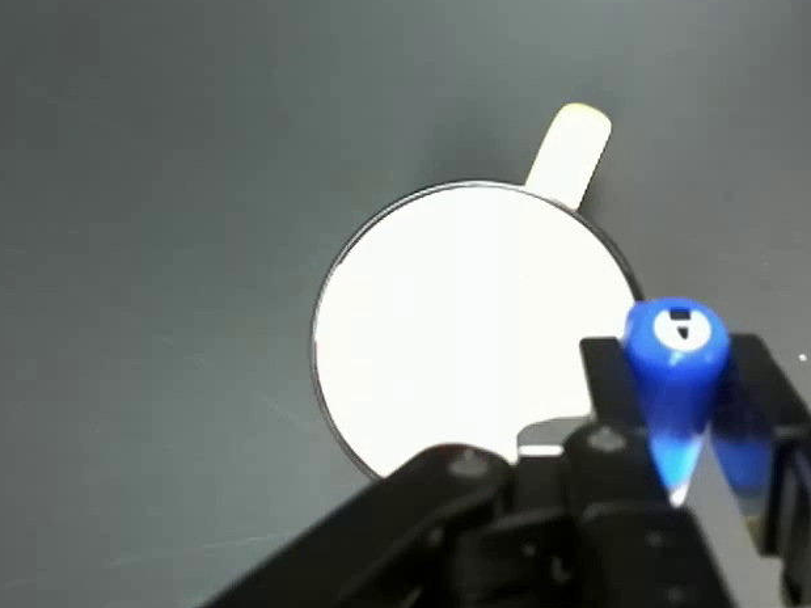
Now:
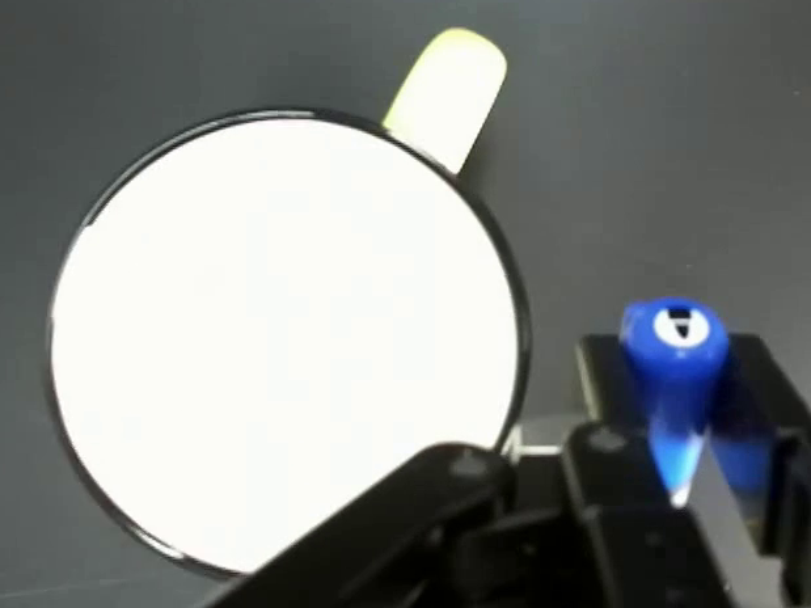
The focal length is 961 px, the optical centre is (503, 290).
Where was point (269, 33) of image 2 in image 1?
[429, 99]
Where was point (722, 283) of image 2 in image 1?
[802, 276]
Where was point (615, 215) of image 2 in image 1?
[710, 226]
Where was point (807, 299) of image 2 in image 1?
out of view
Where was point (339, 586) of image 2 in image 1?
on the gripper
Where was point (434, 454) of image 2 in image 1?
on the gripper
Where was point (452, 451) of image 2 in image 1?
on the gripper
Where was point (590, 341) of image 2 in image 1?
on the gripper
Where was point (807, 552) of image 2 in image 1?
on the gripper
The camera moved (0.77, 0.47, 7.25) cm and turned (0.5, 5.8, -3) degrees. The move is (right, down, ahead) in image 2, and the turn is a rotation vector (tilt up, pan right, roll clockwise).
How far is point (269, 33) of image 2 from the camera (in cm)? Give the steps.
Match in image 1: (429, 99)
Lens distortion: small
Without the rotation = (429, 99) rotated by (-0.5, -5.8, 3) degrees = (340, 99)
Disparity in x = 340 - 269 = 71 px
Pixels from centre = 340 - 503 = -163 px
Depth = (focal length * move right - pixels from centre * move ahead) / disparity = (961 * 0.77 - (-163) * 7.25) / 71 = (739.97 - (-1181.75)) / 71 = 1921.72 / 71 = 27.1 cm
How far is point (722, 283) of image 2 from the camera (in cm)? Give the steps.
Match in image 1: (802, 276)
Lens distortion: small
Without the rotation = (802, 276) rotated by (-0.5, -5.8, 3) degrees = (698, 297)
Disparity in x = 698 - 722 = -24 px
Pixels from centre = 698 - 503 = 195 px
Depth = (focal length * move right - pixels from centre * move ahead) / disparity = (961 * 0.77 - 195 * 7.25) / (-24) = (739.97 - 1413.75) / (-24) = -673.78 / (-24) = 28.1 cm
